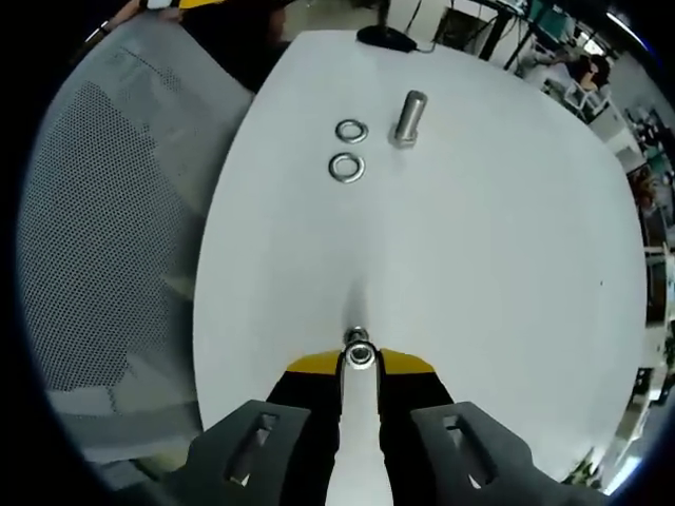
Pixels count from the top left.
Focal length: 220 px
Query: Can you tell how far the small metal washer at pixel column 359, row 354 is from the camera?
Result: ~0.12 m
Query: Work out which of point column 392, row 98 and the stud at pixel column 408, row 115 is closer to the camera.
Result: The stud at pixel column 408, row 115
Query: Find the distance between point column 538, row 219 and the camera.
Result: ~0.21 m
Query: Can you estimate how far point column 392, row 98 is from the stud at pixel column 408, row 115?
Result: ~0.09 m
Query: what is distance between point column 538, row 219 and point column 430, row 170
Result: ~0.16 m
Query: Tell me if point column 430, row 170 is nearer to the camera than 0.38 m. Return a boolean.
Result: True
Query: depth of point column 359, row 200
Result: ~0.20 m
